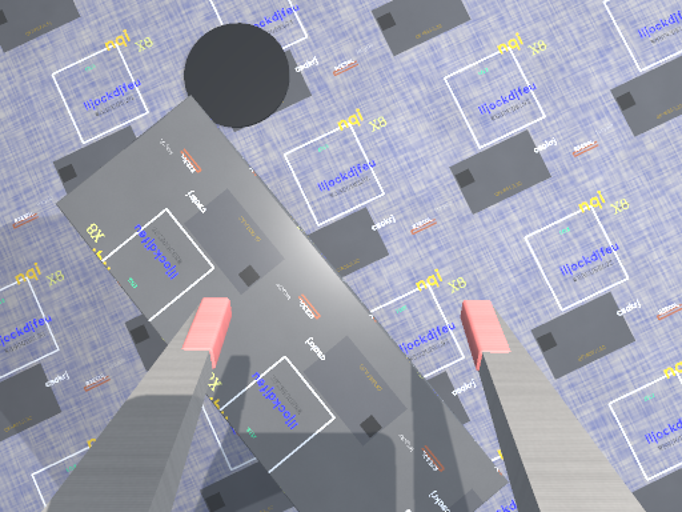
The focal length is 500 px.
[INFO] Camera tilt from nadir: 3 degrees
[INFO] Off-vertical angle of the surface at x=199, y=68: 90 degrees
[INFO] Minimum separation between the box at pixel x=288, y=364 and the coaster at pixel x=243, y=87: 5 centimeters
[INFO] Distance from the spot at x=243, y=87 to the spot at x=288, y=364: 31 centimeters
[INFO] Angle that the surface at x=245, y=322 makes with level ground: 0 degrees
